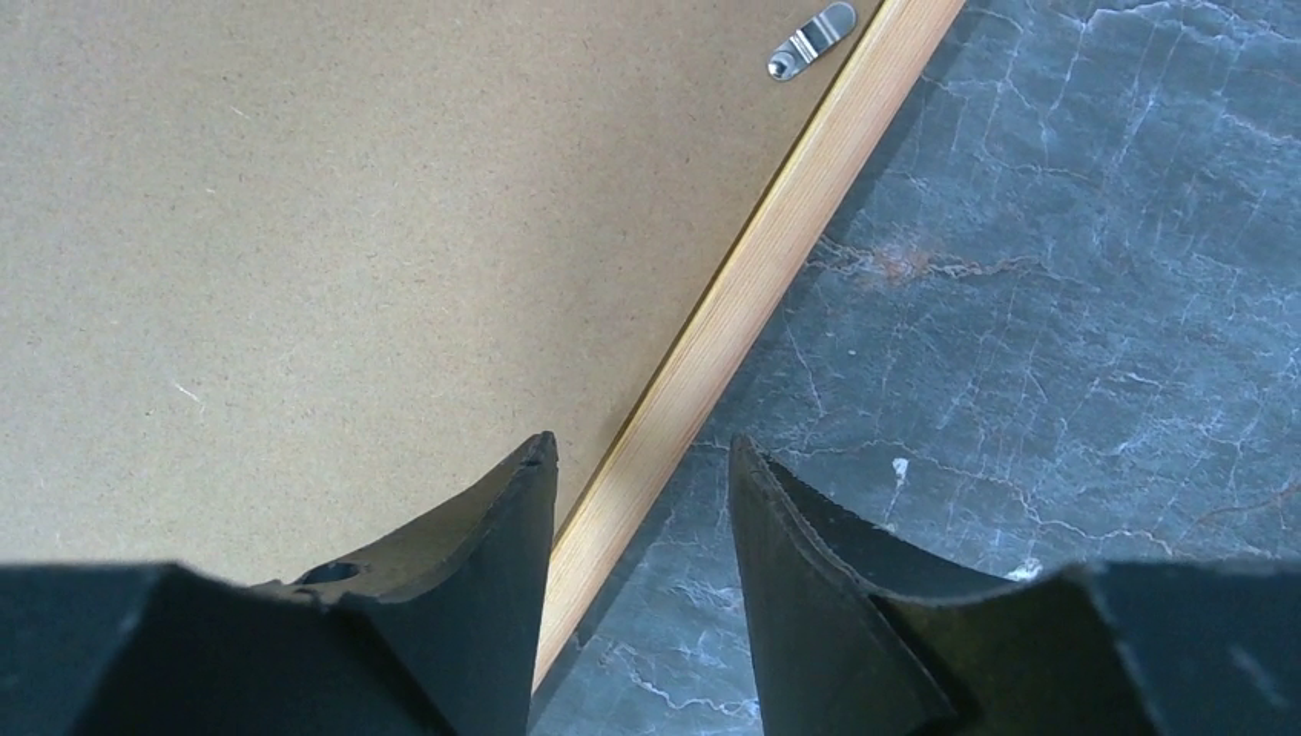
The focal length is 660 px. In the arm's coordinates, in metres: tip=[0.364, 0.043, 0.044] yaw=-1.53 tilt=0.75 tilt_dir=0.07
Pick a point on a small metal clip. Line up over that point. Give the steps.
Small metal clip: pixel (829, 29)
Where the gripper would land: (646, 421)
Gap right in the picture ≈ 0.046 m
Gap up in the picture ≈ 0.099 m
Picture right, in the arm's axes = (cos(yaw), sin(yaw)) = (cos(-1.53), sin(-1.53)) = (0.041, -0.999)
Picture up, in the arm's axes = (-sin(yaw), cos(yaw)) = (0.999, 0.041)
Move = gap right × picture right + gap up × picture up = 0.046 × (0.041, -0.999) + 0.099 × (0.999, 0.041) = (0.101, -0.042) m
New position = tip + move = (0.364, 0.043) + (0.101, -0.042) = (0.465, 0.001) m
Length of the move = √(0.101² + (-0.042)²) = 0.109 m
Lined up before the move (within 0.02 m)? 0.109 ≥ 0.02, so no
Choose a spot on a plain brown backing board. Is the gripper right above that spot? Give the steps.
Plain brown backing board: pixel (372, 213)
Where the gripper would land: (646, 421)
Gap right in the picture ≈ -0.073 m
Gap up in the picture ≈ 0.055 m
Picture right, in the arm's axes = (cos(yaw), sin(yaw)) = (cos(-1.53), sin(-1.53)) = (0.041, -0.999)
Picture up, in the arm's axes = (-sin(yaw), cos(yaw)) = (0.999, 0.041)
Move = gap right × picture right + gap up × picture up = -0.073 × (0.041, -0.999) + 0.055 × (0.999, 0.041) = (0.052, 0.075) m
New position = tip + move = (0.364, 0.043) + (0.052, 0.075) = (0.416, 0.118) m
Length of the move = √(0.052² + 0.075²) = 0.091 m
Lined up (within 0.02 m)? 0.091 ≥ 0.02, so no
